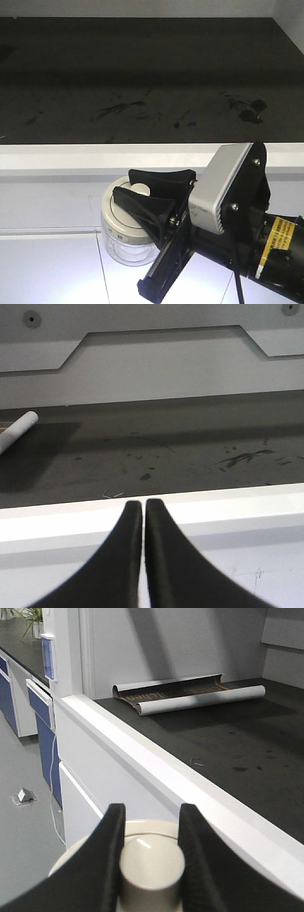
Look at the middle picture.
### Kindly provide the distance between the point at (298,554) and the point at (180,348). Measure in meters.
In the real scene, the point at (298,554) and the point at (180,348) are separated by 0.80 meters, point to point.

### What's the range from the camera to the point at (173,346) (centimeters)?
The camera is separated from the point at (173,346) by 105 centimeters.

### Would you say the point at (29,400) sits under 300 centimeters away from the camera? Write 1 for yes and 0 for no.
1

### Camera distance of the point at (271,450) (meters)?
The point at (271,450) is at a depth of 0.63 meters.

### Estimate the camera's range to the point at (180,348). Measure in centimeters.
From where the picture was taken, the point at (180,348) is about 106 centimeters away.

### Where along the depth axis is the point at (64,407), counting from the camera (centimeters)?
In this image, the depth of the point at (64,407) is roughly 107 centimeters.

